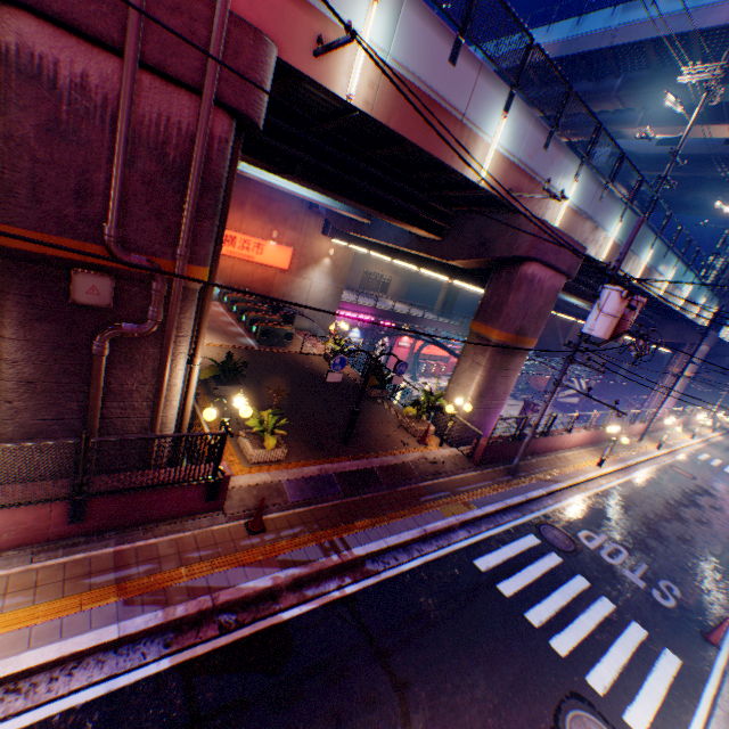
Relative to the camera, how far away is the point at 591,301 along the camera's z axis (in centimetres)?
2662

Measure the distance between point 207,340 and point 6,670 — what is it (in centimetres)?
1398

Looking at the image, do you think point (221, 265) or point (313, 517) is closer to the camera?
point (313, 517)

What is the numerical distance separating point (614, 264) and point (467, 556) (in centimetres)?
1033

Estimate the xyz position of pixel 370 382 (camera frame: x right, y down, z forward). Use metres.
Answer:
(0.29, 0.80, 16.61)

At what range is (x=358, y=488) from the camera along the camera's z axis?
10.6 meters

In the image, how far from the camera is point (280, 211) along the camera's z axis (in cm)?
2455

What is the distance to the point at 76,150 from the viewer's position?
5.62 meters

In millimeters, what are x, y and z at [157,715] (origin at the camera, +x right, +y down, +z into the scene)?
(-2823, 4798, 4977)

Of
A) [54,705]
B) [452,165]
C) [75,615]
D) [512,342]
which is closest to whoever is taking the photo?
[54,705]

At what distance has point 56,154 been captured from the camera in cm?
552

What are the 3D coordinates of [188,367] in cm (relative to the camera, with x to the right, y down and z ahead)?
(-436, 7, 902)

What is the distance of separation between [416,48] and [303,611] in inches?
491

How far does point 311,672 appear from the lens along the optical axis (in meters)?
6.04

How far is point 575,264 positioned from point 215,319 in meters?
18.2

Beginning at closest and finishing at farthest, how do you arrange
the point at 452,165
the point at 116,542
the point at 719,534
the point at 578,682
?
the point at 116,542
the point at 578,682
the point at 452,165
the point at 719,534

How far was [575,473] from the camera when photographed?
55.1ft

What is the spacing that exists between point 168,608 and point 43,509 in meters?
2.69

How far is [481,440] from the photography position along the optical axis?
14.3 meters

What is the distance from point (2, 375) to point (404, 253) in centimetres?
1709

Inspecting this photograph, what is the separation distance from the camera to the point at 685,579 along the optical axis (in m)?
12.0

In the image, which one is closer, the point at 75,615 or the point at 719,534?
the point at 75,615
